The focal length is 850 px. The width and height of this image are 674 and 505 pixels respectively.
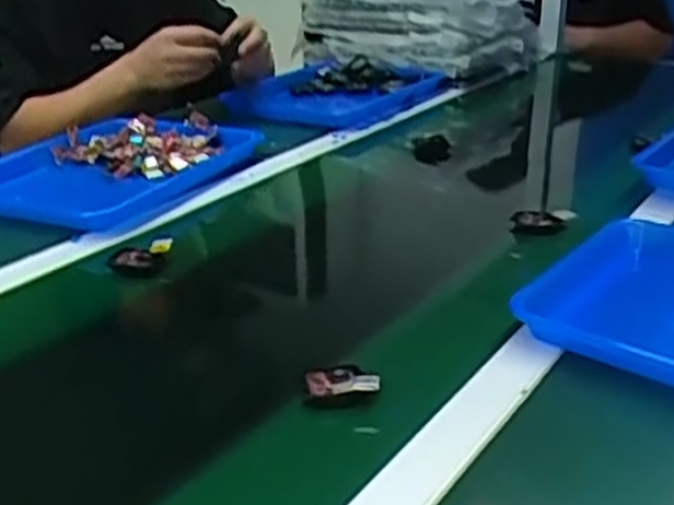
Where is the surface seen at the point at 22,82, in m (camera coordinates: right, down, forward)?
(-0.450, -0.244, 1.224)

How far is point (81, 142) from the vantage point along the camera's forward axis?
107.1 cm

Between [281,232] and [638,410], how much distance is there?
69.43 inches

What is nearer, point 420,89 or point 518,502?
point 518,502

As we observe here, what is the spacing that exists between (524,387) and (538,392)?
0.40 inches

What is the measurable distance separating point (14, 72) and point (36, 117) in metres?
0.072

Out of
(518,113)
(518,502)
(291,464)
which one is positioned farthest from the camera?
(518,113)

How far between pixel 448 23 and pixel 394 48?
0.449 feet

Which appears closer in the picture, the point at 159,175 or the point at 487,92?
the point at 159,175

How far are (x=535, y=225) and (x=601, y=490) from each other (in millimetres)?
397

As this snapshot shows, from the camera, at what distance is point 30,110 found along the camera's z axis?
47.05 inches

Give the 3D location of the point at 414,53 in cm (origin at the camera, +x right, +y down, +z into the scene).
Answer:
(12.5, -32.4, 137.4)

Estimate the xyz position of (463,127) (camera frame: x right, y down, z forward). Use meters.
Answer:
(0.215, -0.213, 1.440)

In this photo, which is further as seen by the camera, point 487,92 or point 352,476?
point 487,92

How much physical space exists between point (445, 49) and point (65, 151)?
1.964ft

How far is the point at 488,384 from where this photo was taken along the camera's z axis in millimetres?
579

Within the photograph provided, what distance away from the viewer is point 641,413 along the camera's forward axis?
58.9 centimetres

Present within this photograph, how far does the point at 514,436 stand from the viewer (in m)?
0.534

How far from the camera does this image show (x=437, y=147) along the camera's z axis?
1.078 meters

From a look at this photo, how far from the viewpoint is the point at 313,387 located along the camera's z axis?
58.5cm

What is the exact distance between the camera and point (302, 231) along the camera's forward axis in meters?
2.310

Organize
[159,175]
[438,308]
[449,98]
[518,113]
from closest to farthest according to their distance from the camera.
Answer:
1. [438,308]
2. [159,175]
3. [449,98]
4. [518,113]

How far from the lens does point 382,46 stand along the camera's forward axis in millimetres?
1401
